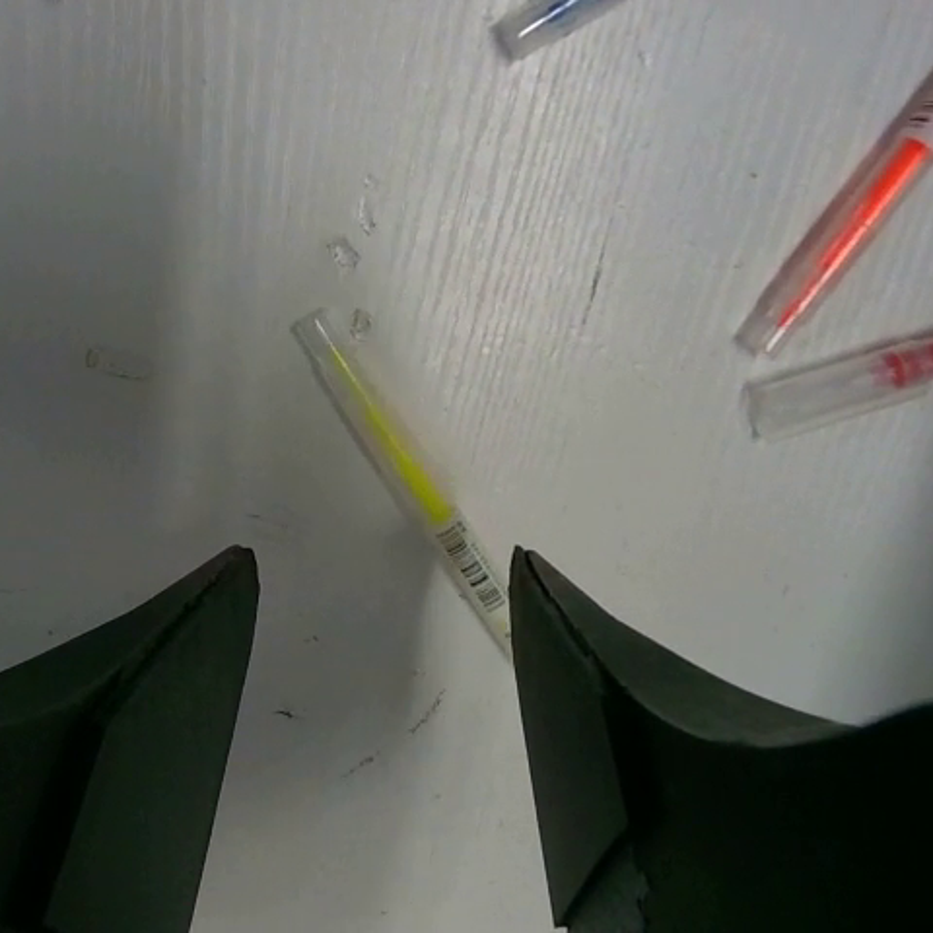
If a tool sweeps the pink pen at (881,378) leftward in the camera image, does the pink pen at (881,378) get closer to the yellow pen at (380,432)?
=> Yes.
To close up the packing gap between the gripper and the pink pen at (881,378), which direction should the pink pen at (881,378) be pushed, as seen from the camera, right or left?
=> Left.
